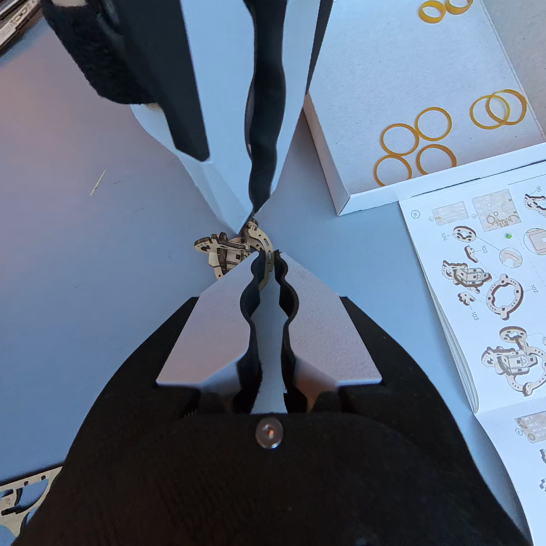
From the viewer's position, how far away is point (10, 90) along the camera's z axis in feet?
0.65

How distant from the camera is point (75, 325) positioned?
0.17 meters

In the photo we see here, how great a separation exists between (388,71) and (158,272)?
0.798 ft

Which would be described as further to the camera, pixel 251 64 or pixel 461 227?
pixel 461 227

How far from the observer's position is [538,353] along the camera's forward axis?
0.479 ft

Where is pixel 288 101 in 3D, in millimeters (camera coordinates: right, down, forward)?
(7, -73, 98)

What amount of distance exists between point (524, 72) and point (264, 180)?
0.23m

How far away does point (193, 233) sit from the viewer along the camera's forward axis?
0.18 meters

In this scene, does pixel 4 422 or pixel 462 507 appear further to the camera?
pixel 4 422

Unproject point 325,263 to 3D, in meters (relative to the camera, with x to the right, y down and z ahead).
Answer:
(0.039, -0.007, 0.170)

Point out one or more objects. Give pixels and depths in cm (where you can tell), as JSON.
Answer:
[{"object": "white box lid", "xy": [384, 74], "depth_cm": 18.5}, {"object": "small wooden model", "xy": [227, 254], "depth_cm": 15.2}, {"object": "cut-out wooden sheet", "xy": [23, 490], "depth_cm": 15.7}, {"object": "open instruction booklet", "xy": [487, 295], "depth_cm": 15.6}, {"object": "curved ring", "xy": [264, 240]}]

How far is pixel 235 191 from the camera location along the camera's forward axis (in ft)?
0.33

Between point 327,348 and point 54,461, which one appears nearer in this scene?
point 327,348

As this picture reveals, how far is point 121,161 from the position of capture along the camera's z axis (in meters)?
0.18

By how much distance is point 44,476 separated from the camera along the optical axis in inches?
6.15

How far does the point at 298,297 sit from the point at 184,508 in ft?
0.22

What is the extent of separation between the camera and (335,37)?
191 millimetres

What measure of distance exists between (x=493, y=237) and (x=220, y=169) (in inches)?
7.68
